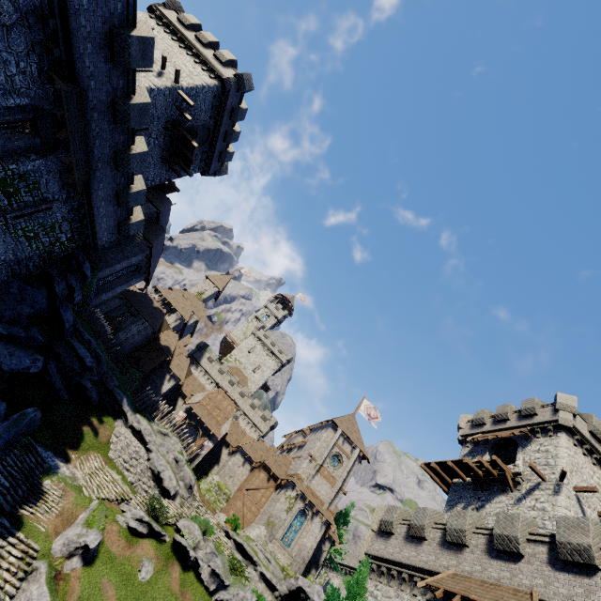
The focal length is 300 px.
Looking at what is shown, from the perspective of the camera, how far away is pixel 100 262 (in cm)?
2455

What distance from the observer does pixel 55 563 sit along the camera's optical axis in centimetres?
1565

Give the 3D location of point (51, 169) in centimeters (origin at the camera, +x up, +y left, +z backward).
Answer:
(687, 1307, -1576)

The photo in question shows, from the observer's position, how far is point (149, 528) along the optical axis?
2064 cm

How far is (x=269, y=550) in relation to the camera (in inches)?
1174

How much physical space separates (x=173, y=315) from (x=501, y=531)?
4123 centimetres

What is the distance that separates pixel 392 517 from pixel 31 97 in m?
31.6

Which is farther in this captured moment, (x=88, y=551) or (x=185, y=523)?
(x=185, y=523)

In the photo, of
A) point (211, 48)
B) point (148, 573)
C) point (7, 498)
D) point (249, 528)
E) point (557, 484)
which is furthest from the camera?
point (249, 528)

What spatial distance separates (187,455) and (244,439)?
12.0 meters

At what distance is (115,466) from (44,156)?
79.4 ft

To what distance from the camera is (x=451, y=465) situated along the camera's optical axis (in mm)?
27844

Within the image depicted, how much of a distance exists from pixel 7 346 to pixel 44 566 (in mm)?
13137

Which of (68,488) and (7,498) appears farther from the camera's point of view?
(68,488)

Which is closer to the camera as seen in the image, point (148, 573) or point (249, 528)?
point (148, 573)

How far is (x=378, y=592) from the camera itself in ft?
62.1

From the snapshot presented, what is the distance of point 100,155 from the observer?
1675 cm

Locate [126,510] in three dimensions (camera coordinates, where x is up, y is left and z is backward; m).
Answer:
(-14.67, 12.17, -21.00)

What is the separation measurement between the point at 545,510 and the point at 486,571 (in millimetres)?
9849

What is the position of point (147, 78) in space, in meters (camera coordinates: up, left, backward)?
(16.86, 11.58, -22.81)

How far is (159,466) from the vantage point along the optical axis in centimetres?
2730

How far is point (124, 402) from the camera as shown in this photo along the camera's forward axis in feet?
91.7

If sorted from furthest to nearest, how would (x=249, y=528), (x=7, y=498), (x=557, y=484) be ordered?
1. (x=249, y=528)
2. (x=557, y=484)
3. (x=7, y=498)
